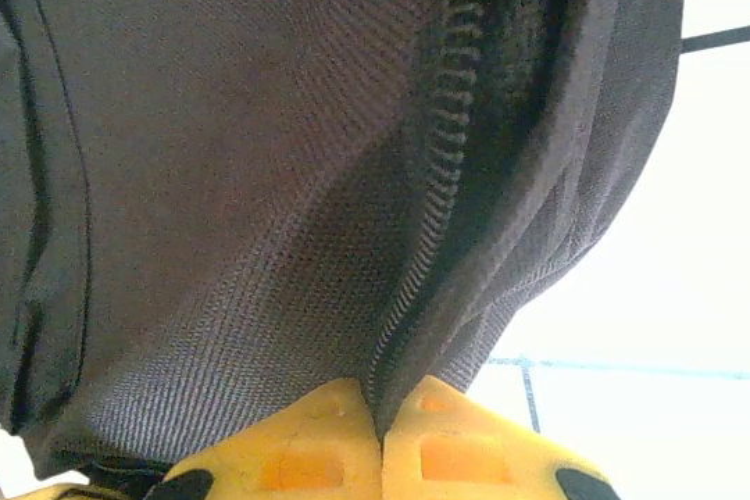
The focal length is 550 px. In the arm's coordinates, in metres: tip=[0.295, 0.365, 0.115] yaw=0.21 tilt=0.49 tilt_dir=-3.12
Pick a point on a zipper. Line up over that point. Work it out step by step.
Zipper: pixel (442, 161)
Where the gripper would land: (523, 213)
Error right in the image: about 0.007 m, ignoring height (the point only appears left of the landing spot because of the viewpoint)
Error up in the image: about 0.043 m
Image right, in the arm's axes = (cos(yaw), sin(yaw)) = (cos(0.21), sin(0.21)) = (0.978, 0.208)
Image up, in the arm's axes = (-sin(yaw), cos(yaw)) = (-0.208, 0.978)
Move = error right * image right + error up * image up = 0.007 * (0.978, 0.208) + 0.043 * (-0.208, 0.978) = (-0.002, 0.044) m
Target = tip + move = (0.295, 0.365) + (-0.002, 0.044) = (0.293, 0.409) m
Distance to move = sqrt((-0.002)^2 + 0.044^2) = 0.044 m
Lined up before the move (within 0.02 m)? 0.044 >= 0.02, so no
